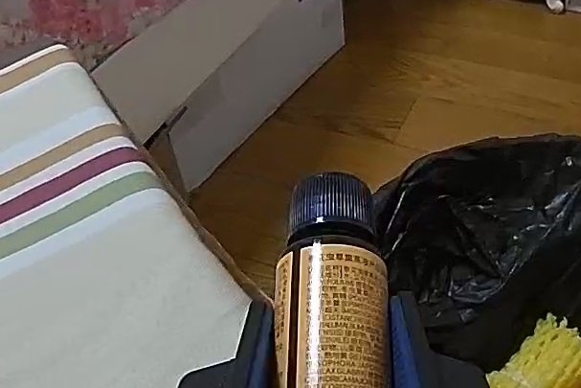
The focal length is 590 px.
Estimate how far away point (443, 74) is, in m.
1.427
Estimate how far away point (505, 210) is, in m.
0.341
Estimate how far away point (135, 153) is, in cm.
24.3
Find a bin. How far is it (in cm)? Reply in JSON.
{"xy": [524, 220], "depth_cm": 34.1}
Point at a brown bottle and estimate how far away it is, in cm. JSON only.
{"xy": [329, 354], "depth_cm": 10.1}
